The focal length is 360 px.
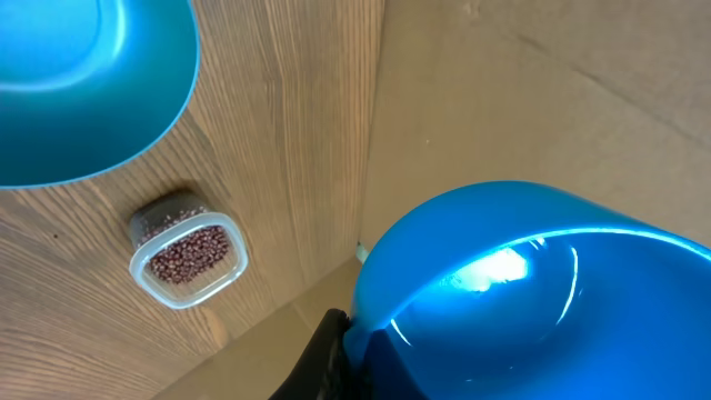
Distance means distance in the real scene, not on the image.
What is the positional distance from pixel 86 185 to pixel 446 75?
0.40 meters

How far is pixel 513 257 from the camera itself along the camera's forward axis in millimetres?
111

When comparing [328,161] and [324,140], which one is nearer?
[324,140]

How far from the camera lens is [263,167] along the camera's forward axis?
502 mm

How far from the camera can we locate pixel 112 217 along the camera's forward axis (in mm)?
394

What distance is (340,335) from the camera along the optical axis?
0.08 m

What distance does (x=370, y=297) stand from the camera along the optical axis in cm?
8.6

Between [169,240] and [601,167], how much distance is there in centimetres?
43.6

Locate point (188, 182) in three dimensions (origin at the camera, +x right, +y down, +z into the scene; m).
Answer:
(-0.202, -0.022, 0.432)

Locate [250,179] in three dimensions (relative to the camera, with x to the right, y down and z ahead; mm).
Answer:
(-148, -30, 503)

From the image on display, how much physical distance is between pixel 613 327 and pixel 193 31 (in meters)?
0.25

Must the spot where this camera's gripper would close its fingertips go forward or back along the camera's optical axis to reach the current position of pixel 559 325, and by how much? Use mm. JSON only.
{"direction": "forward", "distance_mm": 21}

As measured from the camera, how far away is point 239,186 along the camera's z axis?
49.7cm

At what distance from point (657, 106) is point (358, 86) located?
1.123 feet

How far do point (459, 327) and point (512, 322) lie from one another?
0.02m

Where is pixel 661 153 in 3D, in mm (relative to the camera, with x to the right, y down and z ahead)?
(252, -39, 295)

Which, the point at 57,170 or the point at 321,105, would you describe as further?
the point at 321,105

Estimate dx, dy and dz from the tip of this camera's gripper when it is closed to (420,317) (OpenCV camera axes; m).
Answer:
(0.022, 0.004, 0.022)

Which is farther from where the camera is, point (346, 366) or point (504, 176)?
point (504, 176)

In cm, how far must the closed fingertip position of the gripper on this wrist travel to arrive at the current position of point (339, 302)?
86.9

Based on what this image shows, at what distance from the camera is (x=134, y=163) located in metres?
0.37

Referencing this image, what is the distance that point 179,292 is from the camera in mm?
474

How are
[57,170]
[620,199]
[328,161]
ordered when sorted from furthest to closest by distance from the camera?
[328,161] → [620,199] → [57,170]

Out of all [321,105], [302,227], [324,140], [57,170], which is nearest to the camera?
[57,170]

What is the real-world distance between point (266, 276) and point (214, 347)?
0.24 metres

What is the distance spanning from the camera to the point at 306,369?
0.208ft

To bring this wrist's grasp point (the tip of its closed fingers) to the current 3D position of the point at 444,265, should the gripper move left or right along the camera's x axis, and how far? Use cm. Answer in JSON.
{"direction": "right", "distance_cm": 1.9}
